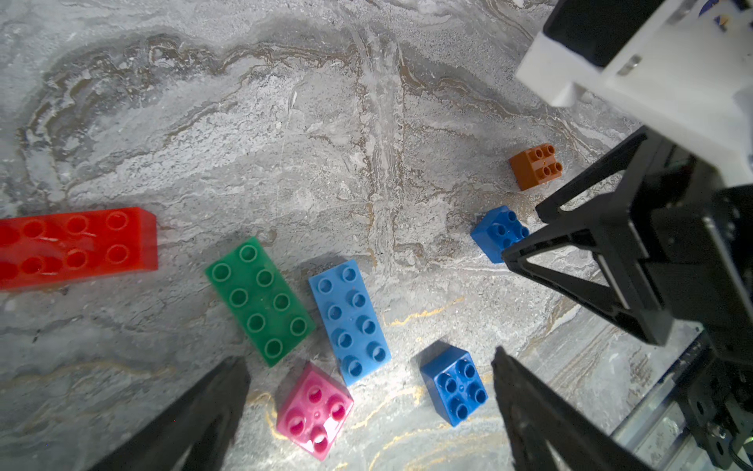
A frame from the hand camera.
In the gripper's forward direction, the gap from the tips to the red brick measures 5 cm.
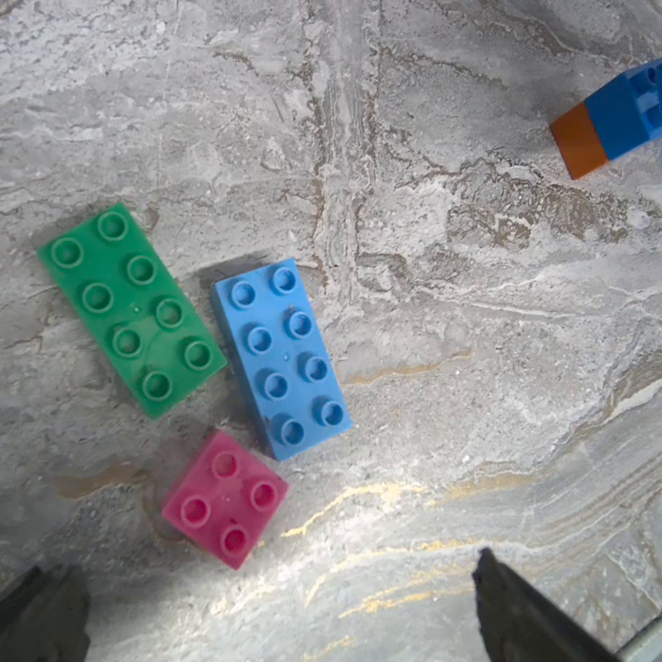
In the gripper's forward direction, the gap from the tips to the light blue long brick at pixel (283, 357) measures 7 cm.
